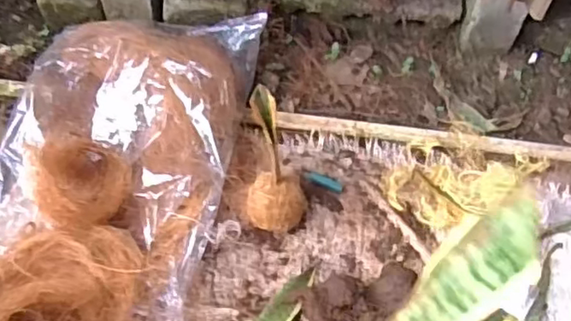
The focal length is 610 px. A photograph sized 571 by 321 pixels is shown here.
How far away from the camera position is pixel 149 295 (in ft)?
2.336

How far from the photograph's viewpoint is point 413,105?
3.001 ft

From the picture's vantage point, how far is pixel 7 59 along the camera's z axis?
37.09 inches

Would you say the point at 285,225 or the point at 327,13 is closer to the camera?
the point at 285,225

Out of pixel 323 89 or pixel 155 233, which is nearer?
pixel 155 233

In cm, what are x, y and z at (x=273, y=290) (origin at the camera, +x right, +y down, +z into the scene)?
(-1.6, 16.5, 76.0)

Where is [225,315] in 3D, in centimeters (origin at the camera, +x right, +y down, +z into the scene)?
(-7.5, 19.0, 73.0)

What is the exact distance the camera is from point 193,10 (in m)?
0.921

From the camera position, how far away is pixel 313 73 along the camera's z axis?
3.068ft

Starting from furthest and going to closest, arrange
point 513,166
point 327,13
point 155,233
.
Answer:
point 327,13 → point 513,166 → point 155,233

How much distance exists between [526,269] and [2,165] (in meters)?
0.693

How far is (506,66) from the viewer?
3.127 feet

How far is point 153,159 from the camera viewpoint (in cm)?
77.0

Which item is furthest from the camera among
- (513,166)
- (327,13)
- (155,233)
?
(327,13)

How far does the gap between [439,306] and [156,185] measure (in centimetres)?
52.7

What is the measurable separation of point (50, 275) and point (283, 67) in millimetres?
456

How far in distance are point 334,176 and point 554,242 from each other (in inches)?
11.71

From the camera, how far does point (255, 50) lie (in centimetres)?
85.6

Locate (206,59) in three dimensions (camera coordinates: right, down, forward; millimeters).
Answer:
(-106, -132, 812)

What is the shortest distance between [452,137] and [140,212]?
1.442 ft

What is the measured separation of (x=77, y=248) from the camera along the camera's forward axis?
2.284 feet

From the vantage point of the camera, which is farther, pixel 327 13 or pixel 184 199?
pixel 327 13

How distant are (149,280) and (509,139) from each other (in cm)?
53.1
